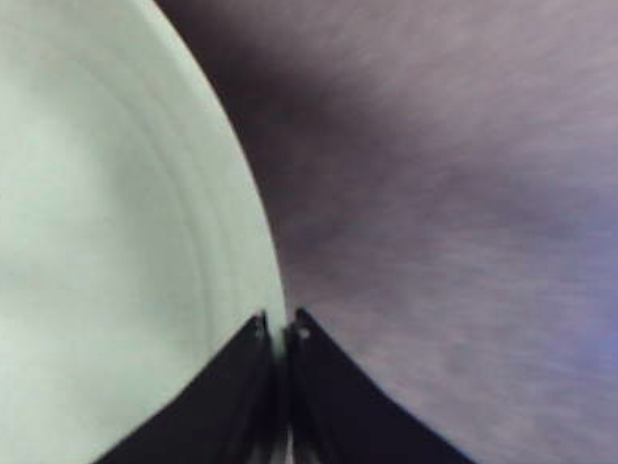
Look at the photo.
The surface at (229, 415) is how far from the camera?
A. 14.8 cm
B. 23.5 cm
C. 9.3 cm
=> C
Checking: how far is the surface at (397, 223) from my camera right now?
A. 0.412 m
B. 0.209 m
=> B
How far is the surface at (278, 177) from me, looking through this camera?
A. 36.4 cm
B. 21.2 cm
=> B
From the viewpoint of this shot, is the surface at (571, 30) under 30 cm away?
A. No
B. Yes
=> B
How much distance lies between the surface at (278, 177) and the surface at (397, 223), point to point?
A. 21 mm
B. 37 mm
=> B
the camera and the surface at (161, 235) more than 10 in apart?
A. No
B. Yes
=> A
